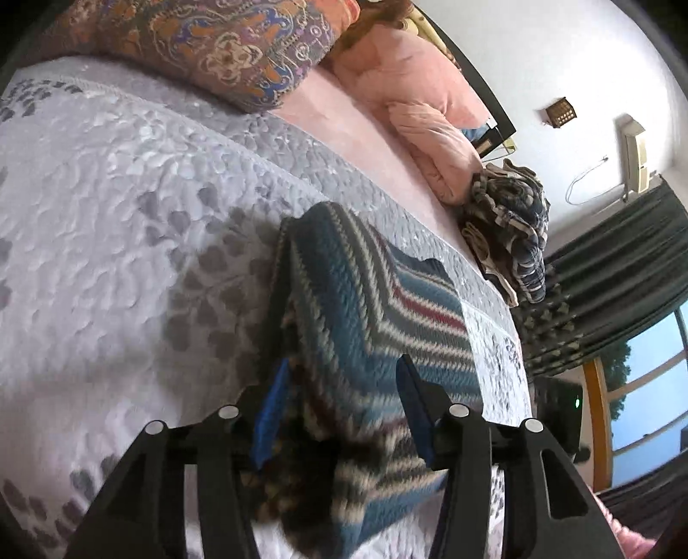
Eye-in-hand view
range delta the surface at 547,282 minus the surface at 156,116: 188.8 cm
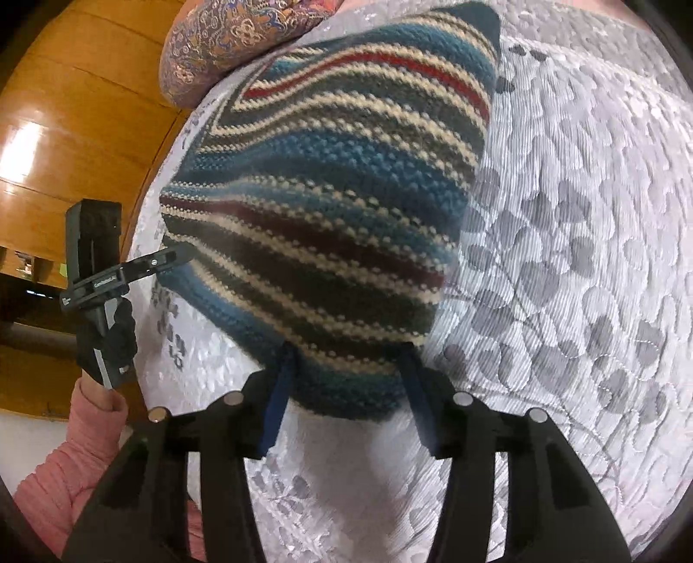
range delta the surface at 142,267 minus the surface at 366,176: 8.2 cm
